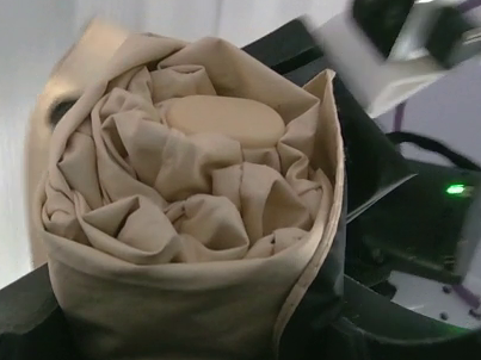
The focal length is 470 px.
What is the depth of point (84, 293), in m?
0.081
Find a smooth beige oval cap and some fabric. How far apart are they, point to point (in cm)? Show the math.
Smooth beige oval cap: at (250, 122), depth ≈ 9.3 cm
Fabric: at (187, 241), depth ≈ 8.2 cm
Offset across the image ≈ 2.5 cm
Depth offset = 9.3 - 8.2 = 1.1 cm
Straight-line distance = √(offset across the image² + depth offset²) = √(2.5² + 1.1²) = 2.7 cm
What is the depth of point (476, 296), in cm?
29.9
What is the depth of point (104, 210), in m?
0.083
